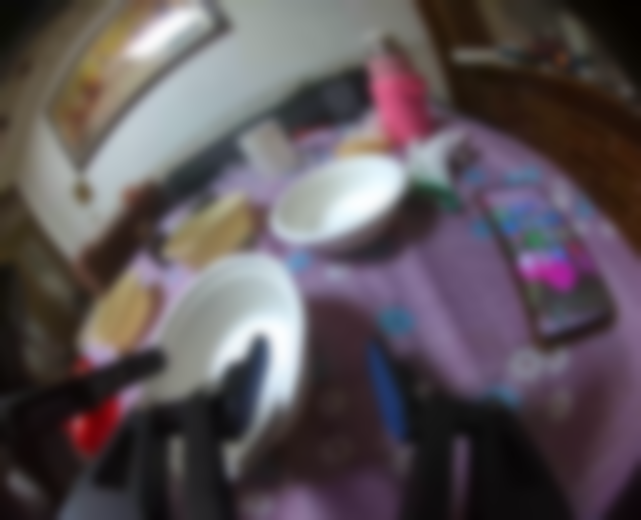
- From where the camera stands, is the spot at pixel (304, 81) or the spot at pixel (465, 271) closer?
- the spot at pixel (465, 271)
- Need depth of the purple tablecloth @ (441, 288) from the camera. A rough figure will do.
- approx. 152 mm
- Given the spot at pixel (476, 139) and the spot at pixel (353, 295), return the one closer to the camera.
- the spot at pixel (353, 295)
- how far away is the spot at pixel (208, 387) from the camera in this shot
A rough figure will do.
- approx. 73 mm
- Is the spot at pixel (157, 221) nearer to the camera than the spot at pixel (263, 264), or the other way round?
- the spot at pixel (263, 264)
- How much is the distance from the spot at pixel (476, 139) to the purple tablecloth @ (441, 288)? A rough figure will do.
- approx. 241 mm
